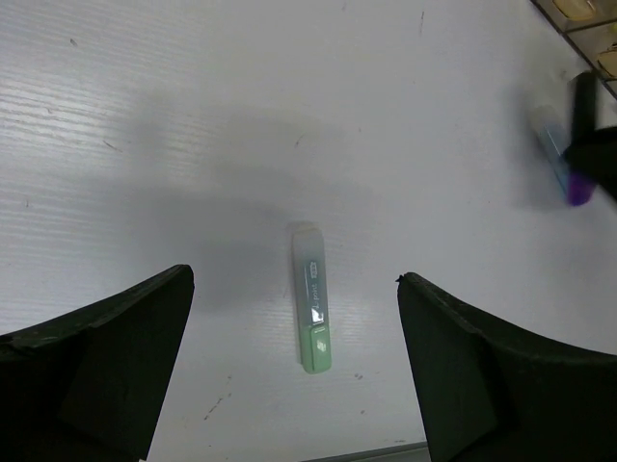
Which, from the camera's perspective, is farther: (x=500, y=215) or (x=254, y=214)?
(x=500, y=215)

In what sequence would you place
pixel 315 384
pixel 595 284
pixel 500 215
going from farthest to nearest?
1. pixel 595 284
2. pixel 500 215
3. pixel 315 384

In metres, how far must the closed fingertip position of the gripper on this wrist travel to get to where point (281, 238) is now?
0.127

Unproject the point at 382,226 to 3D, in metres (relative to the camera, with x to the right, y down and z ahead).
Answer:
(0.060, -0.006, 0.308)

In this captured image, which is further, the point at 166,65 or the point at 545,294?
the point at 545,294

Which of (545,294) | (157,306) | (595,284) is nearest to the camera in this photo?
(157,306)

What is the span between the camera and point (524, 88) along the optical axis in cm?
33.4

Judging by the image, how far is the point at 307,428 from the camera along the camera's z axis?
0.328 metres

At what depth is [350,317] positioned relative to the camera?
1.040 feet

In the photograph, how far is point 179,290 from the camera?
0.452 feet

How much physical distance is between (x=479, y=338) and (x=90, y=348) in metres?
0.084

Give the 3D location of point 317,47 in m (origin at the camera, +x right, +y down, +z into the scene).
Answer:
(0.006, -0.126, 0.253)

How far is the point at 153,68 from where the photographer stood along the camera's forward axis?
0.218 meters

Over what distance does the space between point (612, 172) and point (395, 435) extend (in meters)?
0.298

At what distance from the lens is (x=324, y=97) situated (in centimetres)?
26.3

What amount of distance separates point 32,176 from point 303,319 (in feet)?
0.647

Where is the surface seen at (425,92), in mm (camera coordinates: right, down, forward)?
(91, -111, 294)

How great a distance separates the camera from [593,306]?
460 millimetres

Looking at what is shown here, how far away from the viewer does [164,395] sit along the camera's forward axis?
126 millimetres

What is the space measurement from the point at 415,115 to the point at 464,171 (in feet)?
0.236

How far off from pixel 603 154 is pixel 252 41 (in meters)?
0.256

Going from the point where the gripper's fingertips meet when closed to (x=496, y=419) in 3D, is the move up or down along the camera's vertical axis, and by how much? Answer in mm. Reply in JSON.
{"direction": "down", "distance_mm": 18}

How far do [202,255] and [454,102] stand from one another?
0.762 ft

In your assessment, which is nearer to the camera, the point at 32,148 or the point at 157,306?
the point at 157,306

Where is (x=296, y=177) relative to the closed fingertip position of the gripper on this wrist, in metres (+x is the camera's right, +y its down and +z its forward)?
(-0.002, -0.057, 0.120)

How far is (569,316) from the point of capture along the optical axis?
1.459 ft

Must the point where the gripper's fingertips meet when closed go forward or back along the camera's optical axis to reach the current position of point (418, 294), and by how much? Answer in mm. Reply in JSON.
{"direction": "back", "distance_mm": 28}
